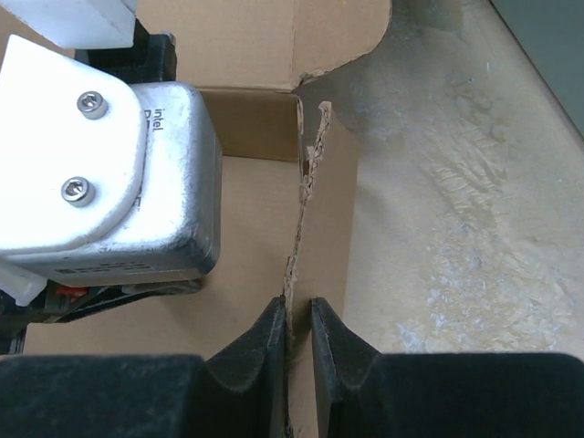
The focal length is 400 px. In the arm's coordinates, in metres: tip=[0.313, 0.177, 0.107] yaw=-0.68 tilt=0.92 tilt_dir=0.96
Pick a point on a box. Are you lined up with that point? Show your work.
Box: pixel (255, 45)
Spot straight below the gripper: (299, 294)
Gap right in the picture ≈ -0.027 m
Gap up in the picture ≈ 0.122 m
Picture right, in the arm's axes = (cos(yaw), sin(yaw)) = (cos(-0.68), sin(-0.68)) = (0.778, -0.629)
Picture up, in the arm's axes = (-sin(yaw), cos(yaw)) = (0.629, 0.778)
Move = gap right × picture right + gap up × picture up = -0.027 × (0.778, -0.629) + 0.122 × (0.629, 0.778) = (0.056, 0.112) m
Target = tip + move = (0.313, 0.177) + (0.056, 0.112) = (0.369, 0.289) m
Length of the move = √(0.056² + 0.112²) = 0.125 m
Lined up (within 0.02 m)? 0.125 ≥ 0.02, so no
